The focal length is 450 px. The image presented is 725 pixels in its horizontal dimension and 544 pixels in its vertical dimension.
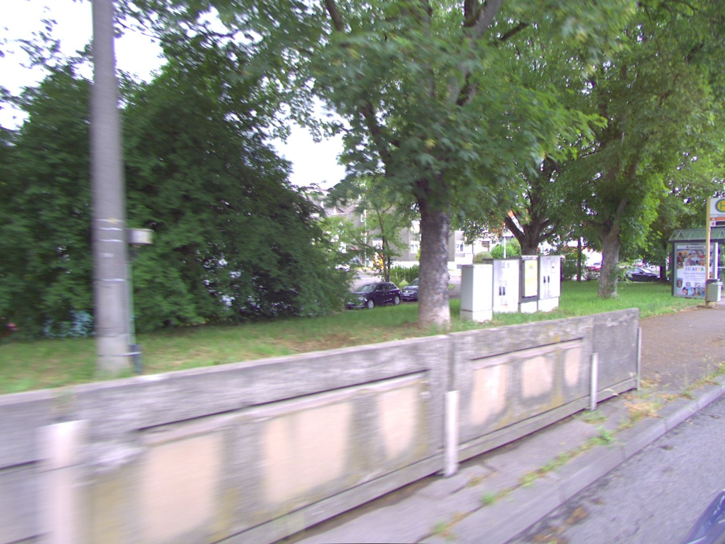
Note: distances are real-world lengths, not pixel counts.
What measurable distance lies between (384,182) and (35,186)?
535 centimetres

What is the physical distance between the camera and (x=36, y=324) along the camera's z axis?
739cm

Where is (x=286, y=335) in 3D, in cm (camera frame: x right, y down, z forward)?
(-120, 97, 722)

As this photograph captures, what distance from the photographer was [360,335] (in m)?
7.10

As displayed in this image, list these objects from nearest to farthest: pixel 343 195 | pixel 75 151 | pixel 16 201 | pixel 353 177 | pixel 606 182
pixel 343 195 < pixel 353 177 < pixel 16 201 < pixel 75 151 < pixel 606 182

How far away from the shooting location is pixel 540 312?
1020 centimetres

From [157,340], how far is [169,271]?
3.28 ft

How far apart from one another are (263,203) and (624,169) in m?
10.7

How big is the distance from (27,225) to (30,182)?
634 mm

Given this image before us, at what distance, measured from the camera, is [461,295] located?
872 cm

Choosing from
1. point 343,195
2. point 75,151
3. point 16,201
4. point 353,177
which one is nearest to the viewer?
point 343,195

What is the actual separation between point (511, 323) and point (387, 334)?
8.53ft

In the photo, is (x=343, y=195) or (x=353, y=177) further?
(x=353, y=177)

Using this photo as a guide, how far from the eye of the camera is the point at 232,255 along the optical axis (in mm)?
8179

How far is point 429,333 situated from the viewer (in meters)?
6.99

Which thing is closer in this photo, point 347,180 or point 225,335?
point 347,180

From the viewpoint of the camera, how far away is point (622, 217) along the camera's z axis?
1403 centimetres

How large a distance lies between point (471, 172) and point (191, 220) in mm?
4465

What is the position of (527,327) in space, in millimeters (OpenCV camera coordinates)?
(3072, 982, 8262)

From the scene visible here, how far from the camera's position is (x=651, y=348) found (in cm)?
718

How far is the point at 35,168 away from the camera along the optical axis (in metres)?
6.87

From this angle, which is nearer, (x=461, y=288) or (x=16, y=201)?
(x=16, y=201)

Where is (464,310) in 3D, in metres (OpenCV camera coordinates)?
(1.99, 0.71, 8.71)
